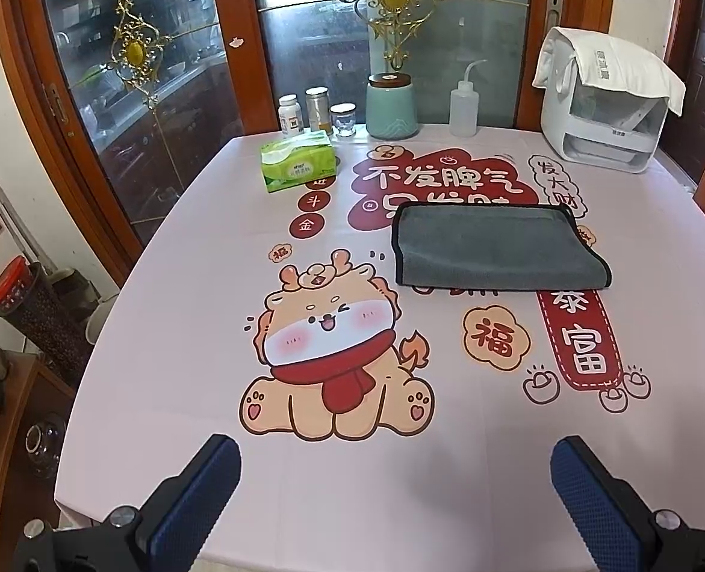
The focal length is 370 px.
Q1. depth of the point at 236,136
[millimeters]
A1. 987 millimeters, roughly.

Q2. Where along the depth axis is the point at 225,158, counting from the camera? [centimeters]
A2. About 81.4 centimeters from the camera.

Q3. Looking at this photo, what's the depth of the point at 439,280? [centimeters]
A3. About 45.2 centimeters.

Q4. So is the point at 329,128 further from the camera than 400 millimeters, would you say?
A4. Yes.

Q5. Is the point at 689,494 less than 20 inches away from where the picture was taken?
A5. Yes.

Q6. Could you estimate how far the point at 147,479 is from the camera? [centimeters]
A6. I'd say 33.1 centimeters.

